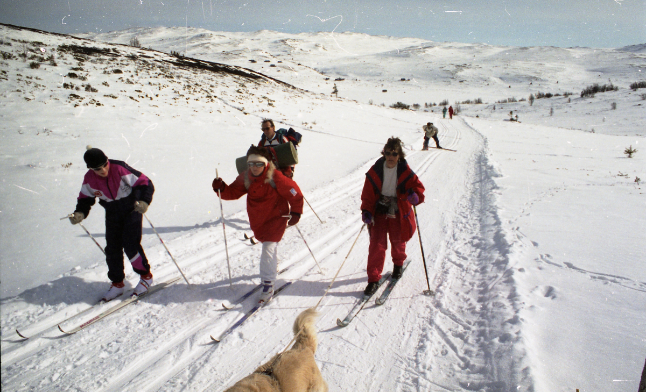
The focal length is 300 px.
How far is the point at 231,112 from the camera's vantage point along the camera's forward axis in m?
16.0

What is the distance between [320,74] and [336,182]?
188 ft

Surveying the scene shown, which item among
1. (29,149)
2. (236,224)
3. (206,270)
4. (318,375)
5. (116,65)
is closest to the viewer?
(318,375)

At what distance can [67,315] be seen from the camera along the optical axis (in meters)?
3.48

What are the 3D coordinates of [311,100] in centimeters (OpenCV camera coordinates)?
(-97, -839, 2644)

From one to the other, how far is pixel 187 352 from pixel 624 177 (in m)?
10.4

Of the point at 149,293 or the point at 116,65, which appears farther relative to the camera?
the point at 116,65

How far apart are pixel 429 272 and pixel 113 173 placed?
4.24 meters

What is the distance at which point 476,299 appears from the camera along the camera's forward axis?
3.54 meters

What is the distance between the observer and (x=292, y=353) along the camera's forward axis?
2.07 metres

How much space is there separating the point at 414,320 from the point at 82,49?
28.1 m

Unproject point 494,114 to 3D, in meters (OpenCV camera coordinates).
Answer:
(17.92, -8.53, 31.30)

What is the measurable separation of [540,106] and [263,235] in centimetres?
3708

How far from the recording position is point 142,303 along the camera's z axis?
12.2 feet

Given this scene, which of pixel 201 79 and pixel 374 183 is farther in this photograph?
pixel 201 79

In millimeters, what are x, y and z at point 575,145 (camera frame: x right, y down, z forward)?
(11734, -2324, 13945)

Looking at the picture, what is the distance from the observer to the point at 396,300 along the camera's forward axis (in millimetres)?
3746

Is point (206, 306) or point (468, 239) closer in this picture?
point (206, 306)

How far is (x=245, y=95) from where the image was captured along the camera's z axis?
21016 mm

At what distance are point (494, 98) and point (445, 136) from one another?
33.9 meters

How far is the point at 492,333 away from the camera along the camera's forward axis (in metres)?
2.93

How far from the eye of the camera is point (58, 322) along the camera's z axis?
132 inches

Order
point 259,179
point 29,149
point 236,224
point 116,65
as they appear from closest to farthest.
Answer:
point 259,179 < point 236,224 < point 29,149 < point 116,65
